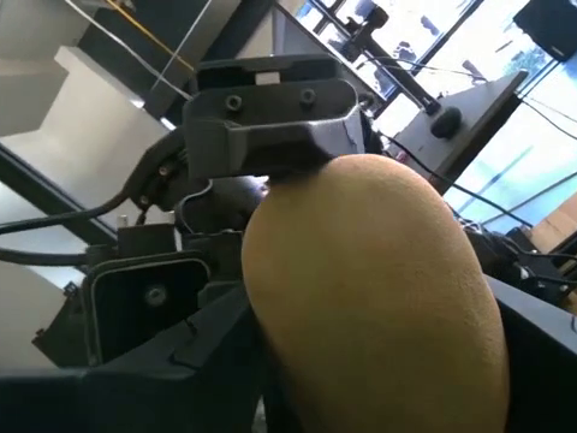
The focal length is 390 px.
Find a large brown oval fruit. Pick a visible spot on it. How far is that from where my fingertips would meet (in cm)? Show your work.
Where the fingertips would meet: pixel (373, 282), depth ≈ 10.9 cm
Large brown oval fruit: pixel (378, 289), depth ≈ 7.3 cm
Ahead = object depth - fingertip depth = 7.3 - 10.9 = -3.6 cm
Right of the fingertips ≈ -0.3 cm
Down from the fingertips ≈ -0.5 cm
Distance = √(ahead² + right² + down²) = √((-3.6)² + (-0.3)² + (-0.5)²) = 3.6 cm
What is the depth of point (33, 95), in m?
2.858
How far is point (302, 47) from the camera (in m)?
0.931
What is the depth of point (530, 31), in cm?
308.0
